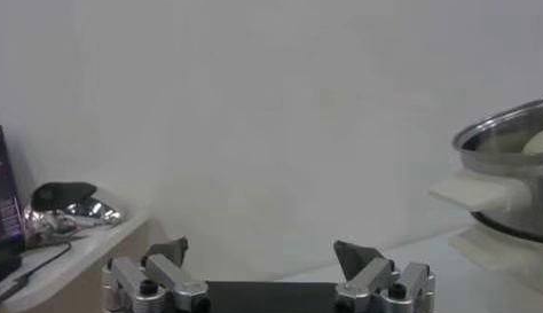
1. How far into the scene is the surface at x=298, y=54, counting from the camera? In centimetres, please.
From the lens, the surface at x=298, y=54 is about 69.8 centimetres away.
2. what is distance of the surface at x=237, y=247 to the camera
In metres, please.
The surface at x=237, y=247 is at a depth of 0.758 metres.
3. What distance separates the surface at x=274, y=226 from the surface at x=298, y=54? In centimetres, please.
Straight-line distance, the surface at x=274, y=226 to the surface at x=298, y=54: 33.1 centimetres.
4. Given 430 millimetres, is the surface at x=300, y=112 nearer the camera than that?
no
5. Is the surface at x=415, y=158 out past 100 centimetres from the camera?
no
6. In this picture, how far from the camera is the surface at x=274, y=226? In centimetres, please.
The camera is separated from the surface at x=274, y=226 by 74.6 centimetres.
